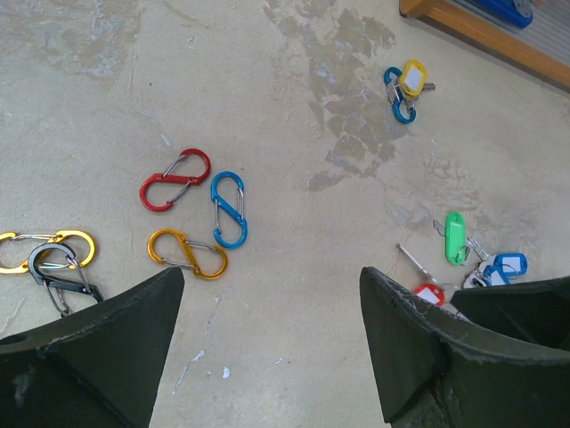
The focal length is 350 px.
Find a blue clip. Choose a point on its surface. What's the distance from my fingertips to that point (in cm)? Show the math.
Where the fingertips would meet: pixel (270, 275), depth ≈ 14.8 cm
Blue clip: pixel (236, 214), depth ≈ 23.3 cm
Forward = object depth - fingertip depth = 23.3 - 14.8 = 8.5 cm
Right of the fingertips ≈ -2.7 cm
Down from the fingertips ≈ -2.7 cm
Straight-line distance = √(forward² + right² + down²) = √(8.5² + (-2.7)² + (-2.7)²) = 9.3 cm
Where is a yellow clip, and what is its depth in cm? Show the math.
Location: (184, 242)
Edges: (149, 240), (226, 266)
Apparent size = √((226 - 149)² + (266 - 240)²) = 81 px
Physical size ≈ 5.1 cm
Distance = focal length × physical size / apparent size = 350 × 5.1 / 81 = 22.0 cm
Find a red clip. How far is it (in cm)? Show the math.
Location: (158, 177)
Edges: (144, 204), (206, 154)
Apparent size = √((206 - 144)² + (204 - 154)²) = 80 px
Physical size ≈ 5.0 cm
Distance = focal length × physical size / apparent size = 350 × 5.0 / 80 = 21.9 cm
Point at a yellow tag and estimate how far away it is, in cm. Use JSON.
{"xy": [414, 75], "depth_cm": 30.8}
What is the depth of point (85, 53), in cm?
21.1
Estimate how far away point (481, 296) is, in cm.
24.8
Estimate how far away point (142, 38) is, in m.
0.225
